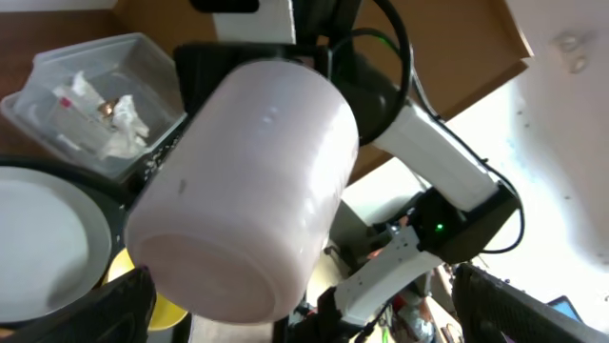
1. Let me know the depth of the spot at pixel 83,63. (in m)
0.530m from the camera.
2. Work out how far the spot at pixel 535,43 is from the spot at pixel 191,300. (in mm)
2946mm
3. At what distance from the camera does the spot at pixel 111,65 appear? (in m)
About 0.653m from the camera.
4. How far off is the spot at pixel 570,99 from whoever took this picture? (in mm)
Estimated at 2395mm.
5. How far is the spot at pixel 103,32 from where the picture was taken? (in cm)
The depth is 72.0cm.
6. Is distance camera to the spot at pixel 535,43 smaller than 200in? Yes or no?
Yes.
